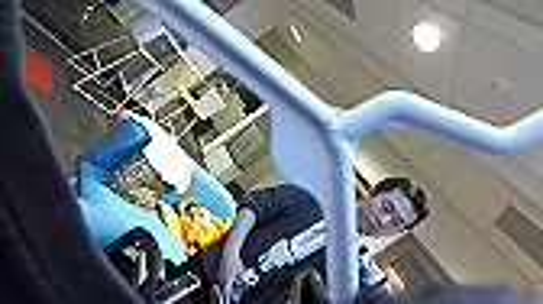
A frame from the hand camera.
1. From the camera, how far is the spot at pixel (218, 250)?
111.0 cm
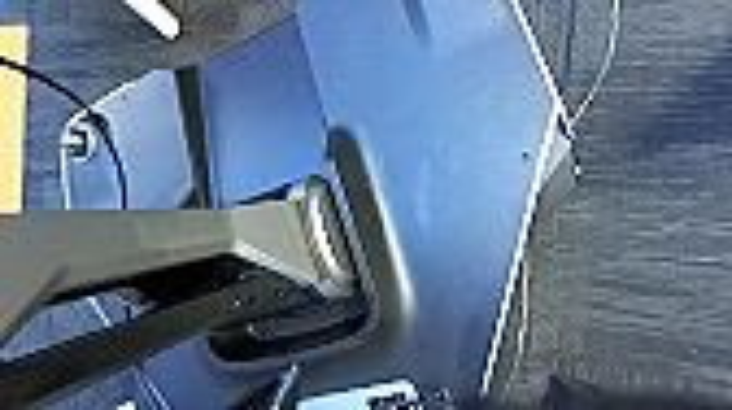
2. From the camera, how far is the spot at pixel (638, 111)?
54.3 cm
